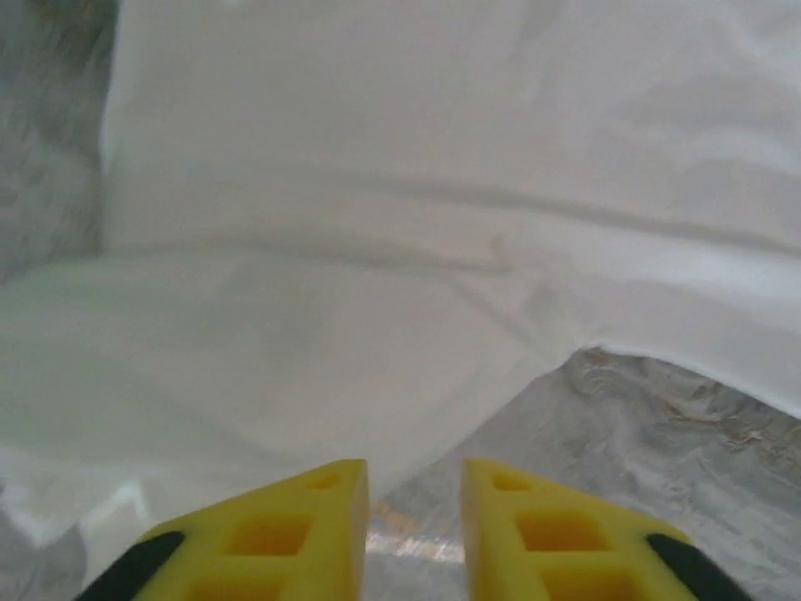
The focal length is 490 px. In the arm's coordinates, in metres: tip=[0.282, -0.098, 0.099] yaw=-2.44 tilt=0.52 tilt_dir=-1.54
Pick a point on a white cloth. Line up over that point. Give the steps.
White cloth: at (382, 205)
Where the gripper would land: (332, 388)
Gap right in the picture ≈ 0.019 m
Gap up in the picture ≈ 0.065 m
Picture right, in the arm's axes = (cos(yaw), sin(yaw)) = (cos(-2.44), sin(-2.44)) = (-0.764, -0.645)
Picture up, in the arm's axes = (-sin(yaw), cos(yaw)) = (0.645, -0.764)
Move = gap right · picture right + gap up · picture up = 0.019 · (-0.764, -0.645) + 0.065 · (0.645, -0.764) = (0.027, -0.062) m
New position = tip + move = (0.282, -0.098) + (0.027, -0.062) = (0.309, -0.160) m
Length of the move = √(0.027² + (-0.062)²) = 0.068 m
Already lined up (within 0.02 m)? 0.068 ≥ 0.02, so no
